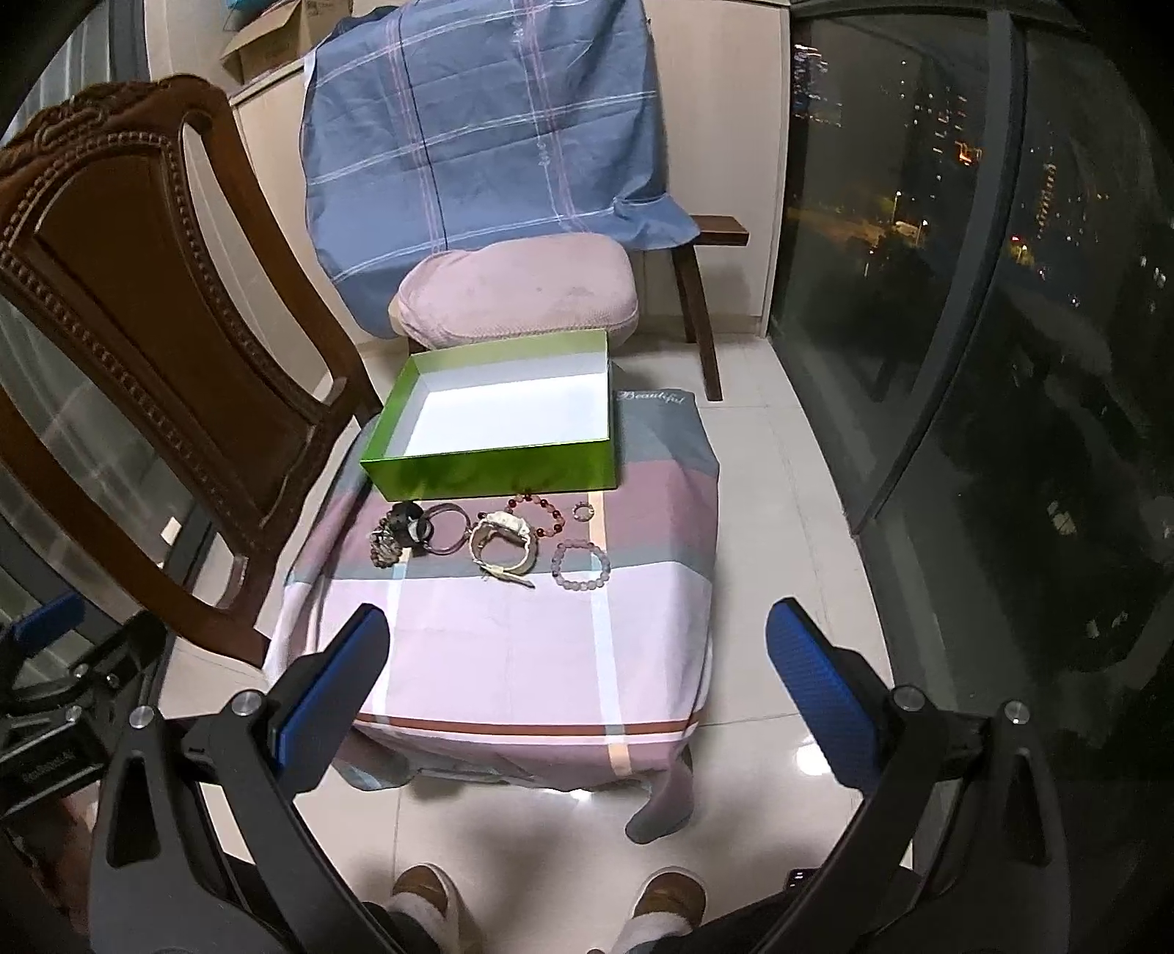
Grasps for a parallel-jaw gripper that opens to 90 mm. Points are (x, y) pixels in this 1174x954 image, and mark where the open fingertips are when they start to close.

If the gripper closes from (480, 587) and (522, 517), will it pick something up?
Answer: Yes

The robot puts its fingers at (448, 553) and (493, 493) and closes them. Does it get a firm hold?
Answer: No

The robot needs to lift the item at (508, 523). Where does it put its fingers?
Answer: [[498, 591], [541, 525]]

